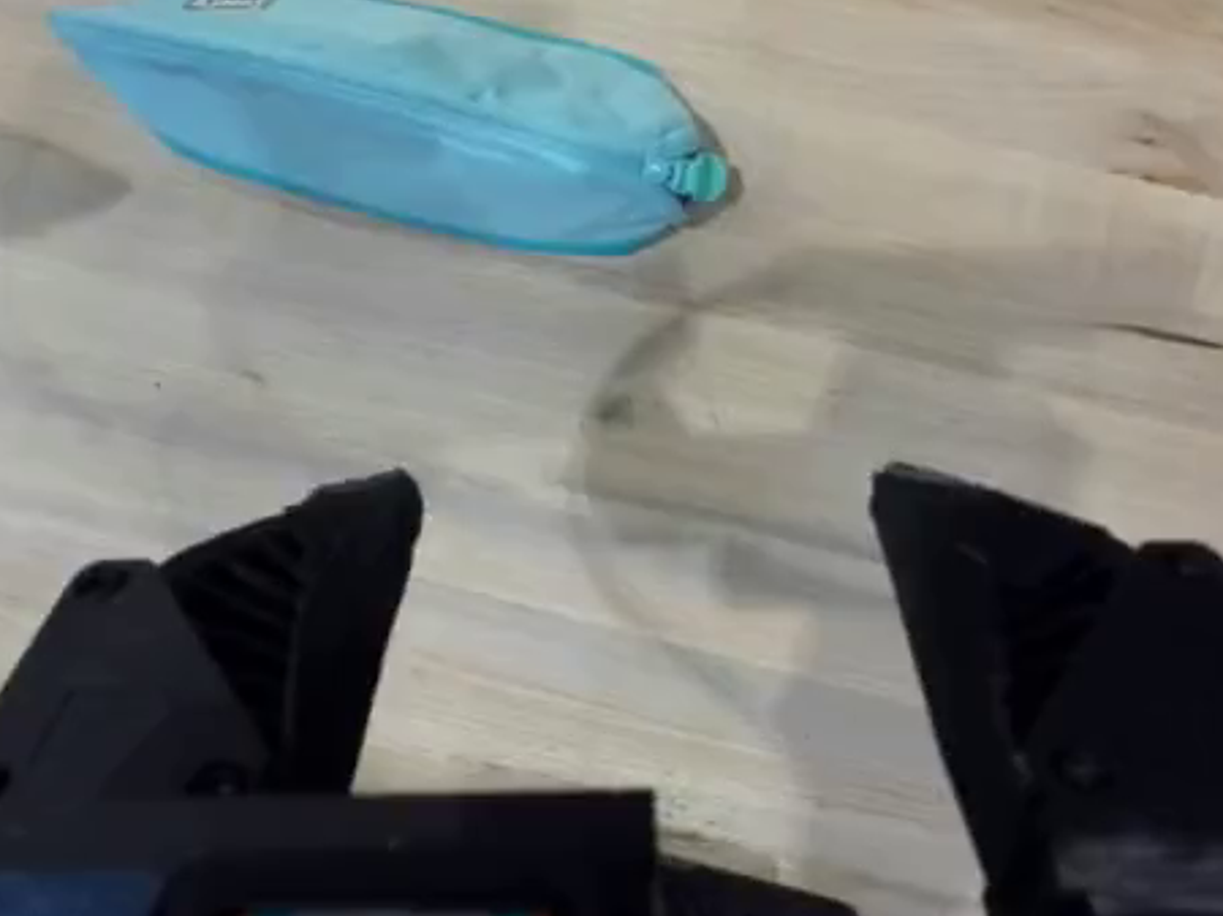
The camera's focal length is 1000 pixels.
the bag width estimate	3.1 inches.
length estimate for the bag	9.7 inches.
